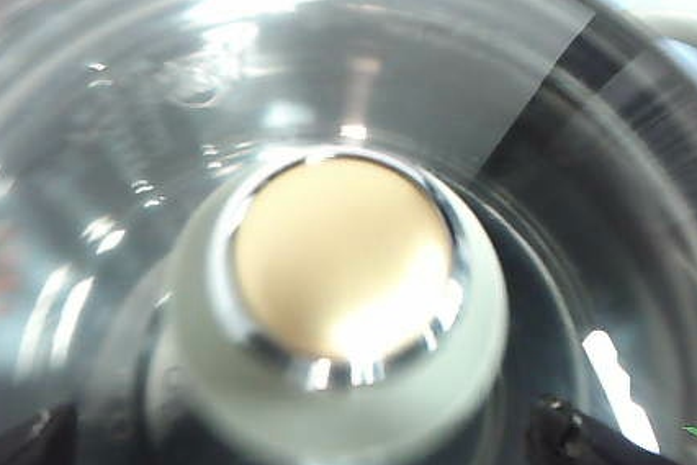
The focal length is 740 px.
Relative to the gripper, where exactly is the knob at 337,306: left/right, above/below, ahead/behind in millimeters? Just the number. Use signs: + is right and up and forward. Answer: 5, 22, 2
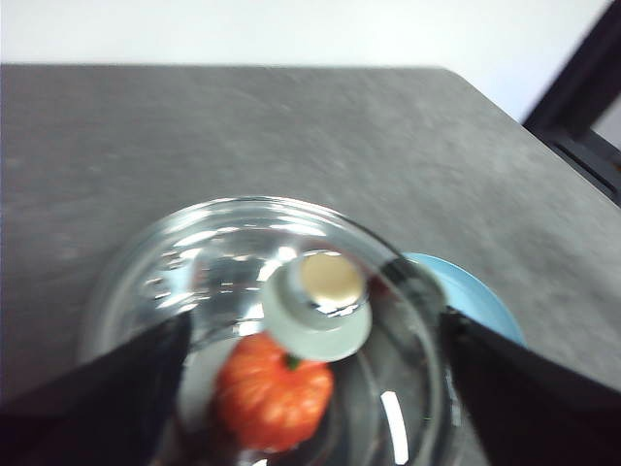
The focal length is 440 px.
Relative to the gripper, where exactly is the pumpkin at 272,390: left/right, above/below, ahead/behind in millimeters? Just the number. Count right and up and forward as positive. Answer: -28, -114, 106
